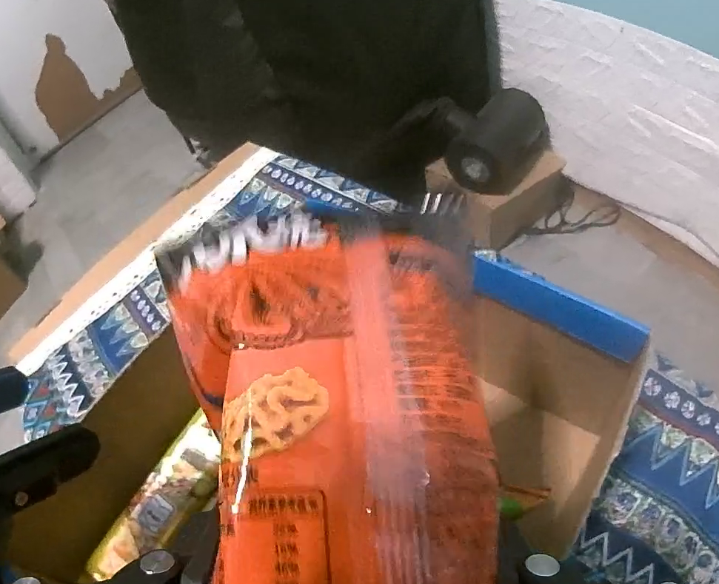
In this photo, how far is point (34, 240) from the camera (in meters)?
1.367

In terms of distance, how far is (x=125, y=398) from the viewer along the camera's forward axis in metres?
0.227

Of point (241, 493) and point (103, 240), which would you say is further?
point (103, 240)

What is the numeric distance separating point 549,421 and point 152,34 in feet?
2.351

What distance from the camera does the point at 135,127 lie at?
1733 millimetres

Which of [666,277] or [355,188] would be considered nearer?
[355,188]

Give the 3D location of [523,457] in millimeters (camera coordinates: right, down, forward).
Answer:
(103, 100, 257)

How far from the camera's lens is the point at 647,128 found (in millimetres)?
650

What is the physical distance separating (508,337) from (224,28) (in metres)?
0.522

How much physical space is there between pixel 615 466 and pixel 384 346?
0.758ft

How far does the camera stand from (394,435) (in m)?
0.076

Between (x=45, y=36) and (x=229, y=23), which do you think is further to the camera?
(x=45, y=36)

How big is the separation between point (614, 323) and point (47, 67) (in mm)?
2510

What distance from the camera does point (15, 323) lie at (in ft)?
3.604

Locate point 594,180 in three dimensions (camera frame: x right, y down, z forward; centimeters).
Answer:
(47.3, -24.0, 82.5)

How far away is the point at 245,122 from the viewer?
0.661 metres

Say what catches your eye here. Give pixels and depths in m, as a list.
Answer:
- large orange snack bag [344, 448]: 0.074 m

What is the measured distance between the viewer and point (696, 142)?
1.909 feet
